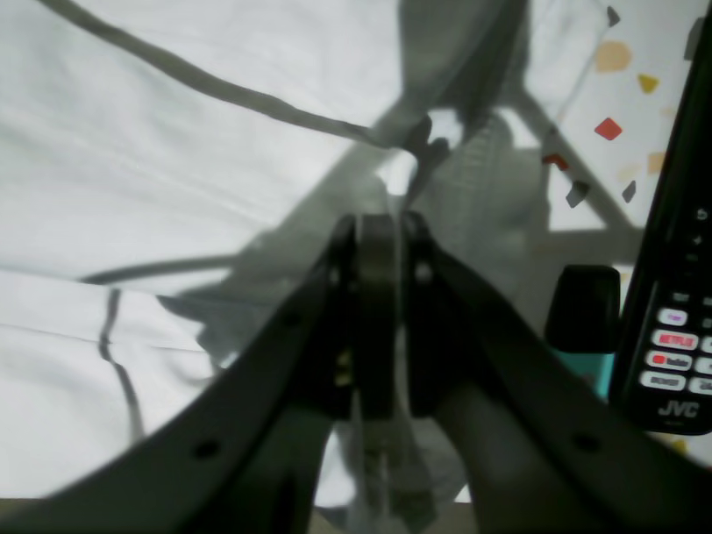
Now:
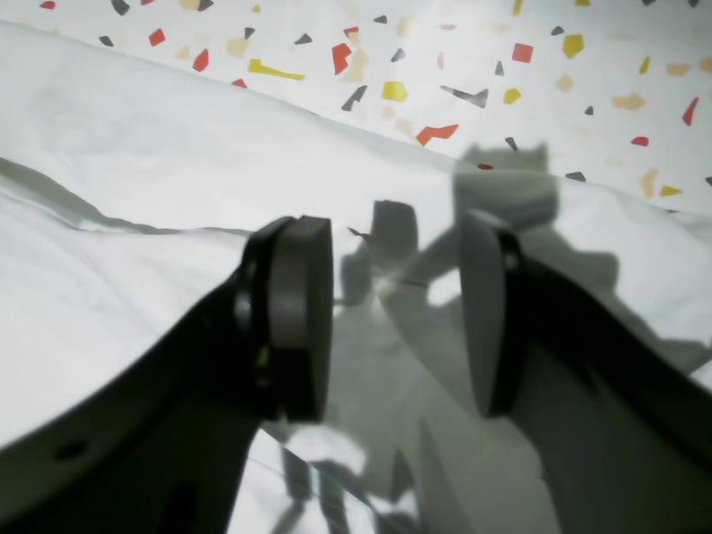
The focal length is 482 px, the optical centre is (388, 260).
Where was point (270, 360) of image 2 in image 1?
on the gripper
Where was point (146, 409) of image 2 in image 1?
on the gripper
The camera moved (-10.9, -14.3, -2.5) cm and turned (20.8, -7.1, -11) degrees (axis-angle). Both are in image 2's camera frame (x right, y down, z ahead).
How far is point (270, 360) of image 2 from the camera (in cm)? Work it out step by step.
Match in image 1: it moves with the camera, so can't triangulate
Depth by eye ~ 8.7 cm
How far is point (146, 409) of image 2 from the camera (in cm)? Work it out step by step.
Match in image 1: it moves with the camera, so can't triangulate
Depth by eye ~ 6.2 cm
